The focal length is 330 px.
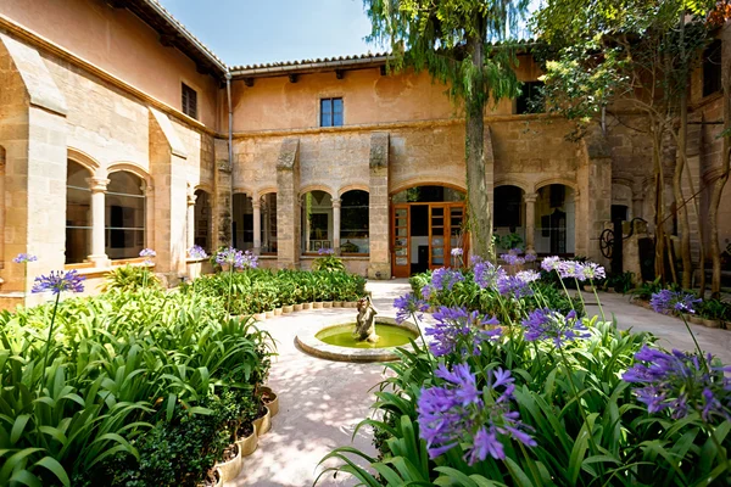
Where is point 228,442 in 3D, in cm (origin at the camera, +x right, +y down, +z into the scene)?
(-89, 129, 215)

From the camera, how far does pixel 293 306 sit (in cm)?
660

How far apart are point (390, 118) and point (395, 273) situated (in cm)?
517

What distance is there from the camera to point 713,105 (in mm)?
8555

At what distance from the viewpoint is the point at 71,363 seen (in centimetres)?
217

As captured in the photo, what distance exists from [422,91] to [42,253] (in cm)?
1034

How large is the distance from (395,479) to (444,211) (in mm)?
10427

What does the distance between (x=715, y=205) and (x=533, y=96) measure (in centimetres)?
587

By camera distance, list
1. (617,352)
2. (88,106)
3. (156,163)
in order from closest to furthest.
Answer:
(617,352)
(88,106)
(156,163)

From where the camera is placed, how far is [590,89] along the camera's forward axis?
6844mm

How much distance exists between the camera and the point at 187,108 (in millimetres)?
10594

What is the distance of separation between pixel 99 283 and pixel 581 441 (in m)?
9.20

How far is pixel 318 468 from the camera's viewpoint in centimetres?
225

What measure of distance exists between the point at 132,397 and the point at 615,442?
2.43 m

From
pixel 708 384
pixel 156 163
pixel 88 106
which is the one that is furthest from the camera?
pixel 156 163

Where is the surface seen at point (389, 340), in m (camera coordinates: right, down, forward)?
(0.36, 1.47, 5.04)

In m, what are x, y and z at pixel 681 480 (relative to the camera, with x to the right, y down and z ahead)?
(1.14, 0.86, 1.20)

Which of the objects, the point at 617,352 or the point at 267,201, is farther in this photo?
the point at 267,201

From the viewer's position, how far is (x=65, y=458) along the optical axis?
1.52 meters

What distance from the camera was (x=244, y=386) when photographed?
2.43 metres

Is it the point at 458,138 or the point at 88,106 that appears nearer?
the point at 88,106

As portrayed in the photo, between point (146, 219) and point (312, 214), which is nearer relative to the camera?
point (146, 219)

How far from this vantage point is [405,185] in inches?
424
